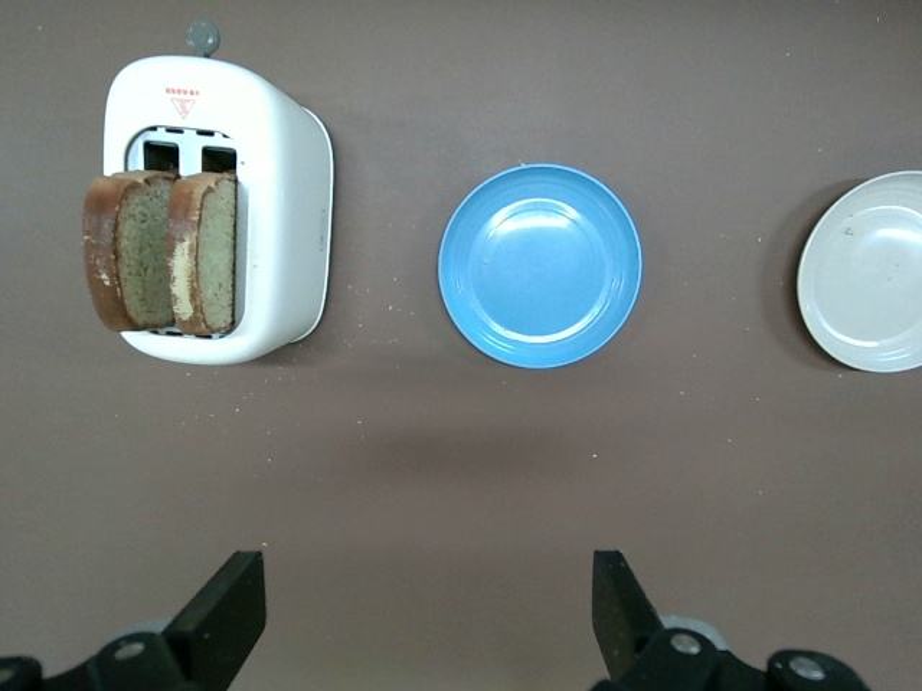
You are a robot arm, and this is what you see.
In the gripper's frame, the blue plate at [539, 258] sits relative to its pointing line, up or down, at 12.1 cm up.
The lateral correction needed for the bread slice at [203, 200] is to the left.
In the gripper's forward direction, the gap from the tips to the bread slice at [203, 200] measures 18.9 cm.
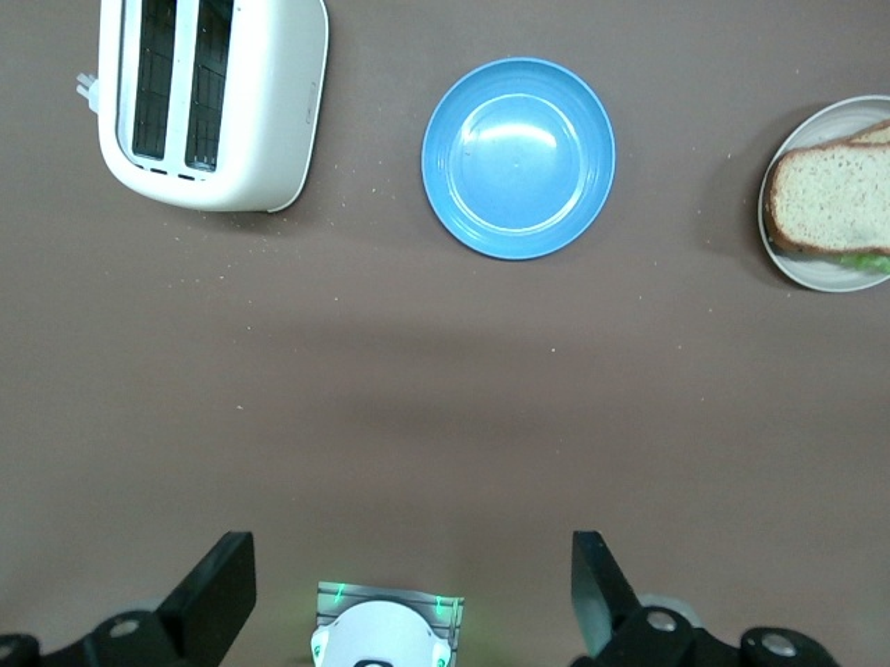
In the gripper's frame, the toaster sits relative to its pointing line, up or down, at 23.4 cm up.
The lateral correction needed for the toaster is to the left.
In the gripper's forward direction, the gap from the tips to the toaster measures 27.4 cm.
